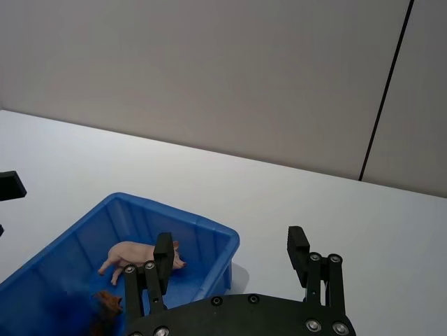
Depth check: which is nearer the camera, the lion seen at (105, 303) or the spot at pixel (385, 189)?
the lion seen at (105, 303)
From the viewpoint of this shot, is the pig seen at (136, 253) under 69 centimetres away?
yes
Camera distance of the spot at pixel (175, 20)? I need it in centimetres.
roughly 44.3 centimetres
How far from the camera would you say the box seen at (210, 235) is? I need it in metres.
roughly 0.296 metres
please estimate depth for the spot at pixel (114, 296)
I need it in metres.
roughly 0.275 metres
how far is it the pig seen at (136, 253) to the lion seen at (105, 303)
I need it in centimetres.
roughly 6.8 centimetres
